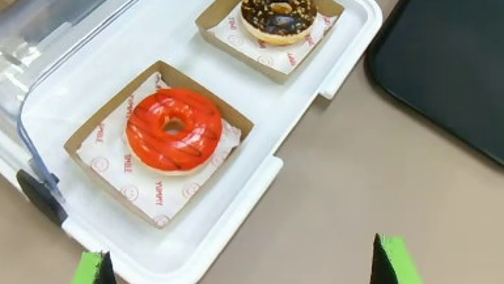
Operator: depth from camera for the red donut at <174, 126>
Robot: 18.5 inches
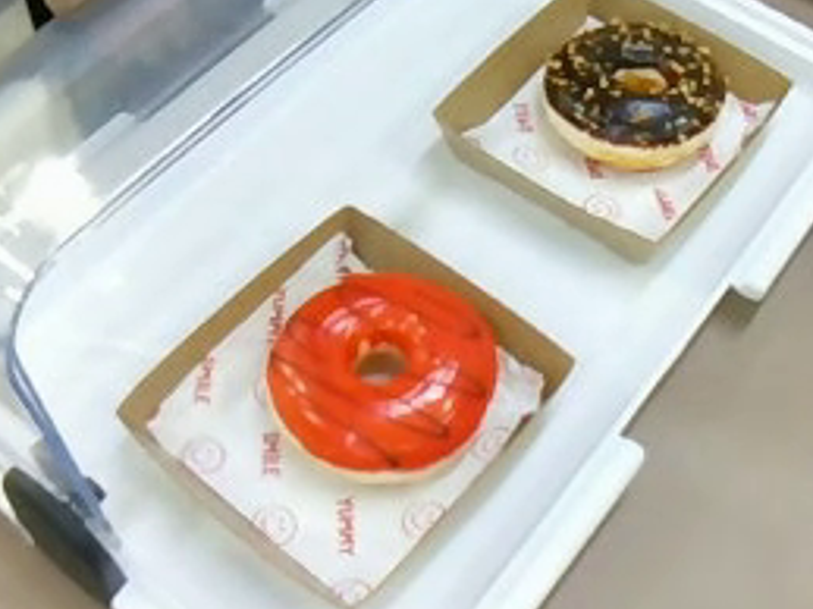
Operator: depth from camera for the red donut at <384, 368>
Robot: 18.4 inches
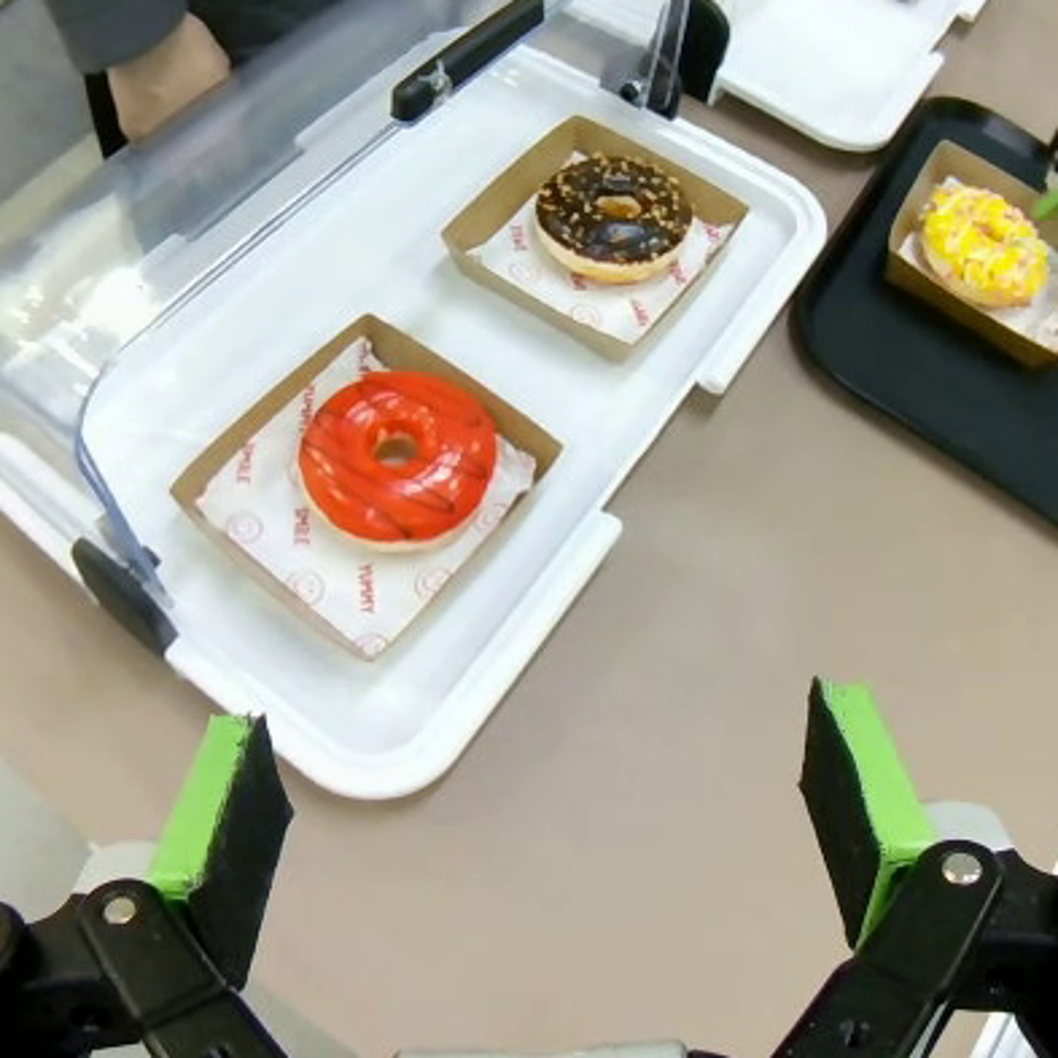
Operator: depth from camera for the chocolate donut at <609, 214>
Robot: 22.2 inches
